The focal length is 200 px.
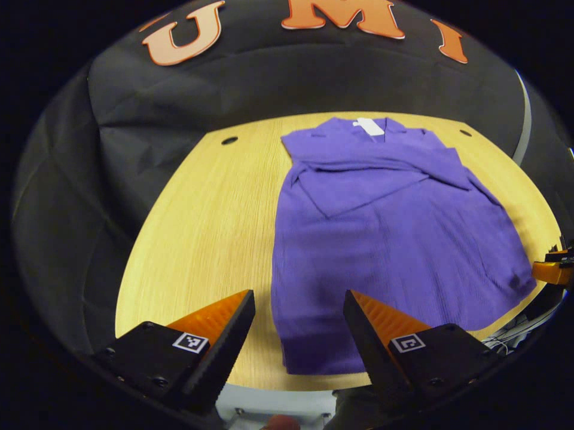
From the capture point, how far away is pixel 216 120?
60.1 cm

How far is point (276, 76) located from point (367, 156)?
17.19 inches

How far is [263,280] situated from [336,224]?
5.16 inches

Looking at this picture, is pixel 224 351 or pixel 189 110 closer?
pixel 224 351

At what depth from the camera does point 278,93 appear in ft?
1.703

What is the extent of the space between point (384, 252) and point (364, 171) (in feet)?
0.599

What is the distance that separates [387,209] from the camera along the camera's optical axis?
25.6cm

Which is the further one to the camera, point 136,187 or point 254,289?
point 136,187

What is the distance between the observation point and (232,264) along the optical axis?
0.835ft

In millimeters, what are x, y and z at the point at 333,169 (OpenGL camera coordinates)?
(84, 96, -335)

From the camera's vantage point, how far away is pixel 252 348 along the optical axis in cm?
16.7

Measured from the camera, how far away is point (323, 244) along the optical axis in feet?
0.794

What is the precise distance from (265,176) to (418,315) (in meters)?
0.377

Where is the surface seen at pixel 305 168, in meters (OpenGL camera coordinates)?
(0.034, 0.103, -0.356)

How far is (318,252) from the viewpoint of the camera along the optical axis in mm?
236

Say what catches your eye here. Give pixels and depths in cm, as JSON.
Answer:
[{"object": "wooden table", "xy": [207, 221], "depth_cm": 32.8}, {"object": "purple garment", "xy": [387, 233], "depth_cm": 23.0}]

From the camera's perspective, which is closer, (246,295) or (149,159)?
(246,295)

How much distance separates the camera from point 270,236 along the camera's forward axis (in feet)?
0.906
